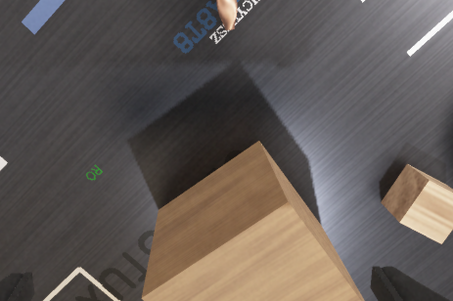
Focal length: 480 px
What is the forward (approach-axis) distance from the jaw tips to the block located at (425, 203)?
About 7.8cm, forward only.
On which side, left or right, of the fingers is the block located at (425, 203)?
The block located at (425, 203)? right.
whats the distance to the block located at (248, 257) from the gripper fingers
3.0cm in a straight line.
